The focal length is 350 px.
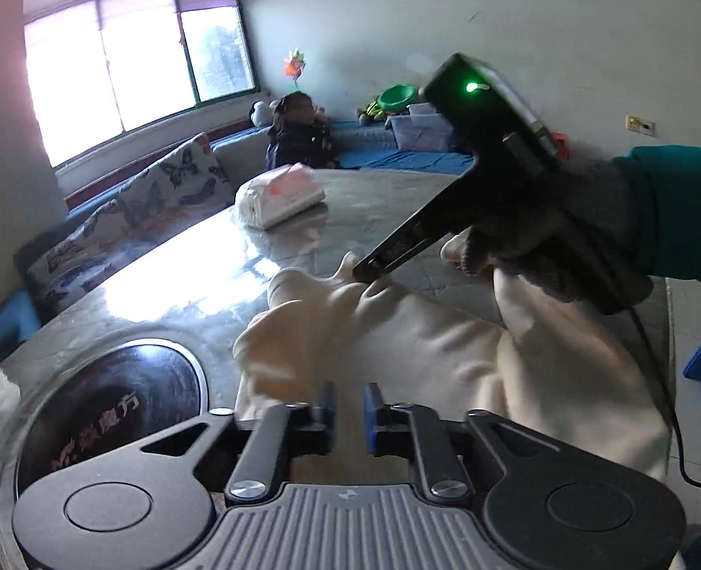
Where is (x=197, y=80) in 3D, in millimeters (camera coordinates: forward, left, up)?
(2427, 1326, 1813)

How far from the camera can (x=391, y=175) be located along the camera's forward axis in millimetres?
593

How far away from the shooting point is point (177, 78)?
226.8 centimetres

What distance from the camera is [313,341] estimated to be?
216 millimetres

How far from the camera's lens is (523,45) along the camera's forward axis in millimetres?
1460

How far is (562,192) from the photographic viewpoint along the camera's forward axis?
0.155 m

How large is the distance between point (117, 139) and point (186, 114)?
0.619 metres

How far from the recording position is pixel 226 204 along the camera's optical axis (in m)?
1.832

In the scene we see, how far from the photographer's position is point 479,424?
0.082 metres

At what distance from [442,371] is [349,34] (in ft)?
8.831

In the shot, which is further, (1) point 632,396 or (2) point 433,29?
(2) point 433,29

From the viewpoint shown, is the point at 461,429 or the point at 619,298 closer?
the point at 461,429

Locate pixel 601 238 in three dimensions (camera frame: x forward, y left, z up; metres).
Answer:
(0.153, -0.139, 0.028)

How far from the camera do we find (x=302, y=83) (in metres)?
2.577

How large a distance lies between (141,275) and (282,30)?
2.921 meters

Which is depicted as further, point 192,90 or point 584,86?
point 192,90

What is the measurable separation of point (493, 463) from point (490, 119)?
158 millimetres

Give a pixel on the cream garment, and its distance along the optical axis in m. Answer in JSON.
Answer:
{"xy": [440, 351], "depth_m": 0.203}
